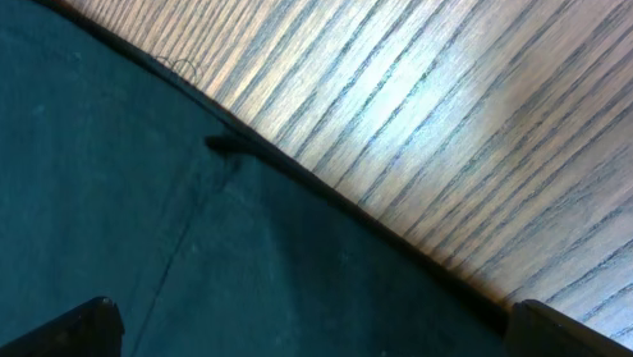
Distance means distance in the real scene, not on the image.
1. For the log: distance between pixel 81,0 and pixel 521,151? Use a full sentence.
The distance separating pixel 81,0 and pixel 521,151 is roughly 19.1 cm.
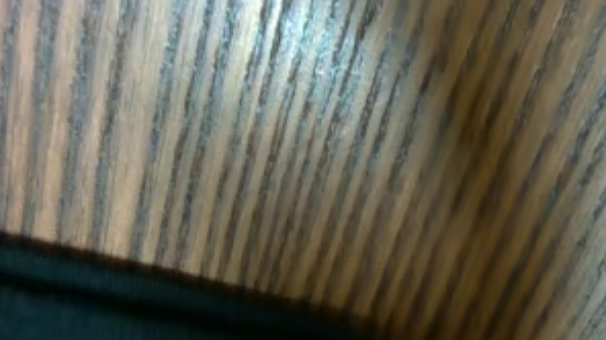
2. For the log: distance between pixel 295,314 and pixel 398,228? Use a full sentence.
The distance separating pixel 295,314 and pixel 398,228 is roughly 1.8 cm.
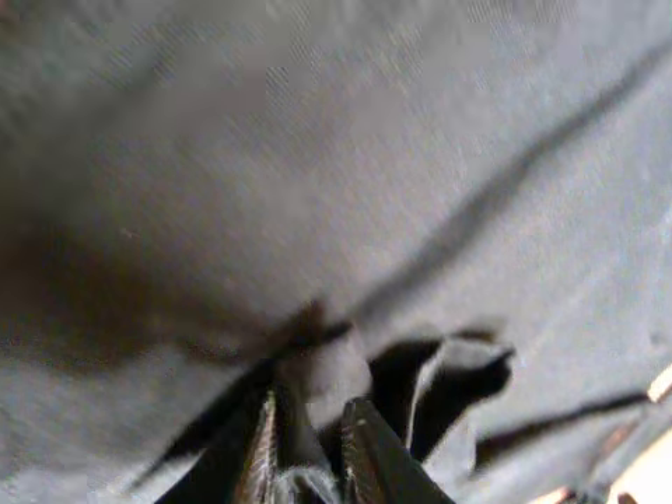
3. For the log: distance between pixel 566,315 and pixel 423,233? Use a full sentence.
The distance separating pixel 566,315 and pixel 423,233 is roughly 13.0 cm.
